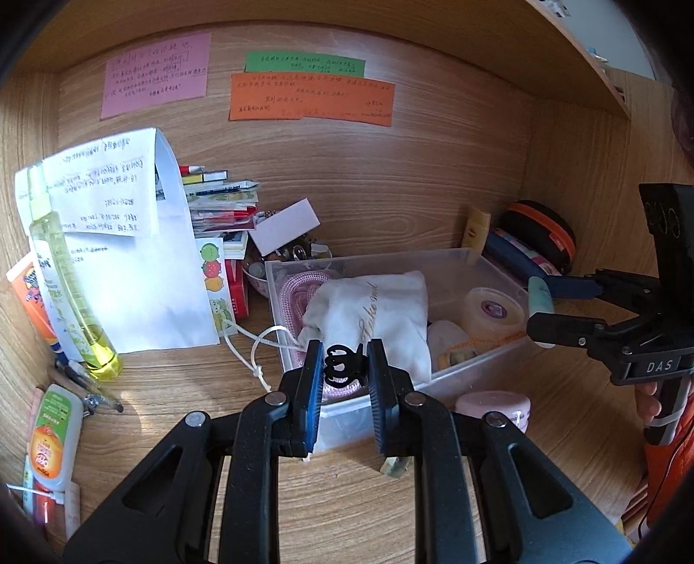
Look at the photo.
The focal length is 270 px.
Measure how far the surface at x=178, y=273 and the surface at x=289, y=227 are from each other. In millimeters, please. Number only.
125
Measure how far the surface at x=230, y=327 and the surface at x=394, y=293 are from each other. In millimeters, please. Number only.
178
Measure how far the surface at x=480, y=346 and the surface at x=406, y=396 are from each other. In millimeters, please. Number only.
150
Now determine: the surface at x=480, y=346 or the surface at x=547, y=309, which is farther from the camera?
surface at x=480, y=346
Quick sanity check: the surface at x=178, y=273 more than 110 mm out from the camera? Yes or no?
yes
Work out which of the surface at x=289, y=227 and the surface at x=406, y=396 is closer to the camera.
surface at x=406, y=396
